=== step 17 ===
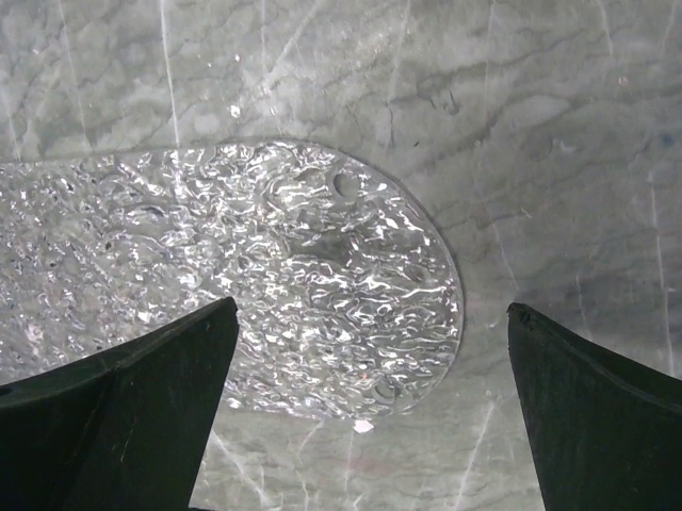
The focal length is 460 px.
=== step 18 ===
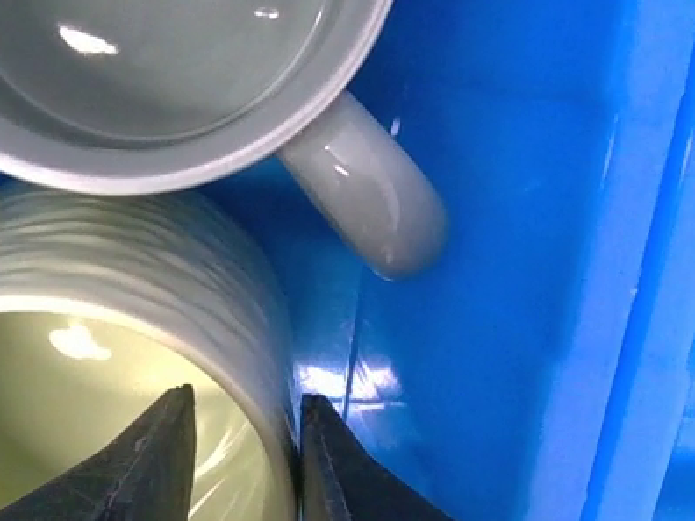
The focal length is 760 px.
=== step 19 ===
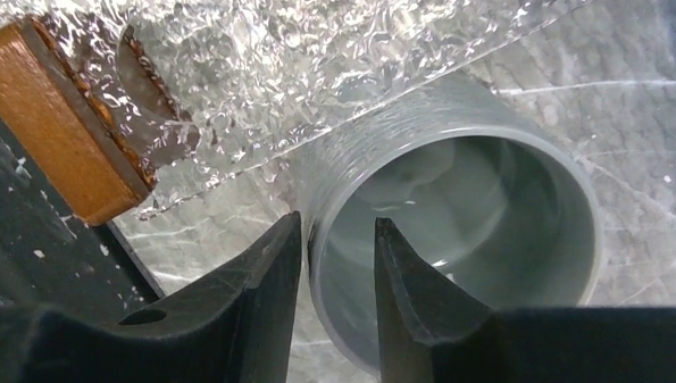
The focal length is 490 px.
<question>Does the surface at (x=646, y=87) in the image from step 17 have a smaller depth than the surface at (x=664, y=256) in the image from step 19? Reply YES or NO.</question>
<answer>YES</answer>
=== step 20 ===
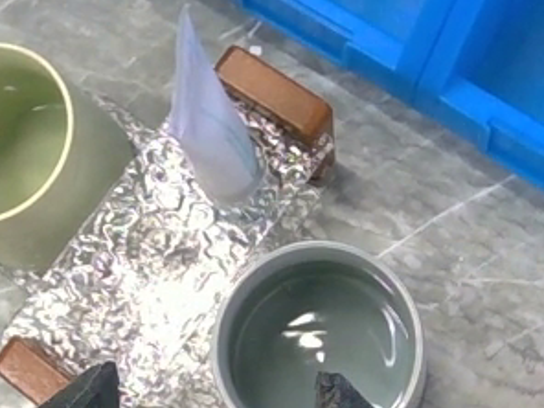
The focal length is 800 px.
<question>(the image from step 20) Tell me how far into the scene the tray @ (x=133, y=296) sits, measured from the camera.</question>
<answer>Approximately 37.0 centimetres</answer>
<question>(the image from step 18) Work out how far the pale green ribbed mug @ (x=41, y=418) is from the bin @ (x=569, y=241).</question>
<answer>Approximately 14.4 centimetres</answer>
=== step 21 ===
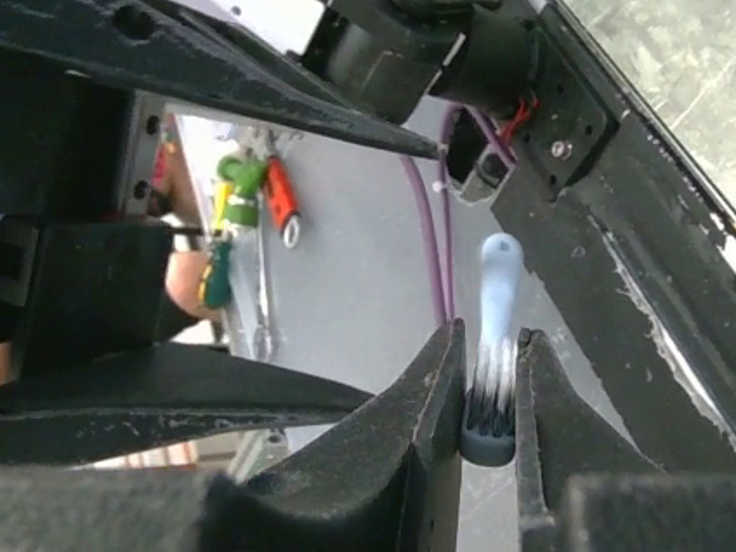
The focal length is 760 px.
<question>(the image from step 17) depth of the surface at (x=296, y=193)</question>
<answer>Approximately 15.7 centimetres</answer>
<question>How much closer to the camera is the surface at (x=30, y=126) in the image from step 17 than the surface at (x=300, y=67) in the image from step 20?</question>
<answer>27.9 centimetres</answer>
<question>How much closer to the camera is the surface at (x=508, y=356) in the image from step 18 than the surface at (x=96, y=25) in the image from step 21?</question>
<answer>4.6 centimetres</answer>
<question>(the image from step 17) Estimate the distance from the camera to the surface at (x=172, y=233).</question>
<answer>Approximately 18.6 centimetres</answer>
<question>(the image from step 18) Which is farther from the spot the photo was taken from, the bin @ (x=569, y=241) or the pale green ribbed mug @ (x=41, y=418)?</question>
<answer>The pale green ribbed mug</answer>
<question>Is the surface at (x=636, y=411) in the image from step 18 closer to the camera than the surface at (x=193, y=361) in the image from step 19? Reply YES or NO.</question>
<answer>NO</answer>
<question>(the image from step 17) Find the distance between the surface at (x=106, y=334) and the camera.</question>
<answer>Approximately 23.2 centimetres</answer>
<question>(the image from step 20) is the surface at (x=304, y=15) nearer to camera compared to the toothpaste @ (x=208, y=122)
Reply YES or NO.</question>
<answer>NO</answer>
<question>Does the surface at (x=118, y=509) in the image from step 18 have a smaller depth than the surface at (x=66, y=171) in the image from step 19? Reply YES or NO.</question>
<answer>YES</answer>
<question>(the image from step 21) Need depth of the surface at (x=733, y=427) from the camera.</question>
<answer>Approximately 34.1 centimetres</answer>
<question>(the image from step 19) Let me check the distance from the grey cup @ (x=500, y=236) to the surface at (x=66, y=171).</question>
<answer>Approximately 15.0 centimetres</answer>
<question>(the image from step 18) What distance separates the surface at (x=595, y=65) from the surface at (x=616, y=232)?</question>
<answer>Approximately 2.2 centimetres</answer>
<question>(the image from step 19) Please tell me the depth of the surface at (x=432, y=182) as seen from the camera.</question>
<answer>Approximately 21.1 centimetres</answer>
